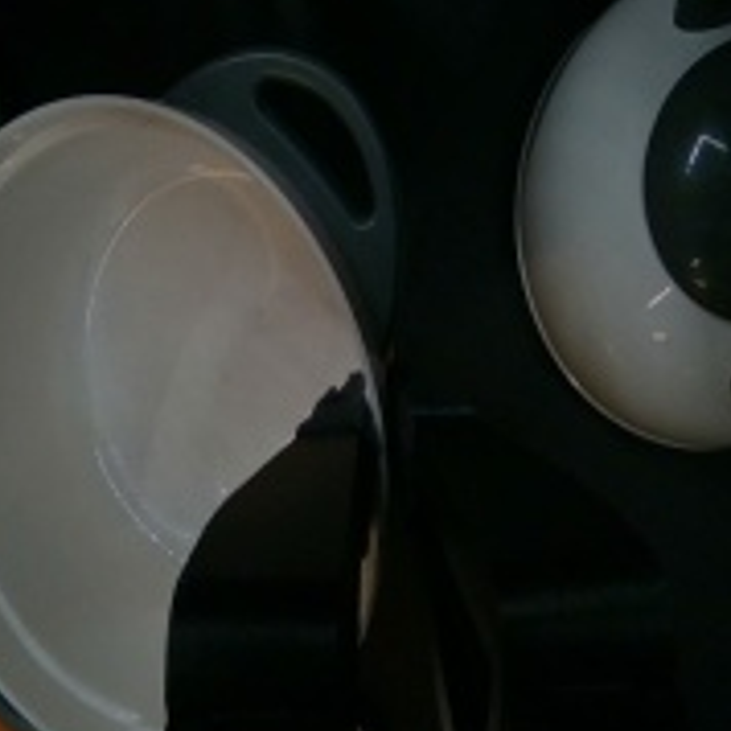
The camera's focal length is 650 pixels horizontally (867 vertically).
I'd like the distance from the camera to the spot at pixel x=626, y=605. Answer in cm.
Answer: 7.3 centimeters
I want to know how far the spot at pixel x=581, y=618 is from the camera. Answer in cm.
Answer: 7.3 centimeters
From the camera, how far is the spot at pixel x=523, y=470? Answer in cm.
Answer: 9.6 centimeters
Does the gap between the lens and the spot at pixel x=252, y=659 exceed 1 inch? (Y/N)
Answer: Y
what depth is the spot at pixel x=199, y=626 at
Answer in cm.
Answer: 7.1 centimeters
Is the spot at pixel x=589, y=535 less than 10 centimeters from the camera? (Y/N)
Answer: Y
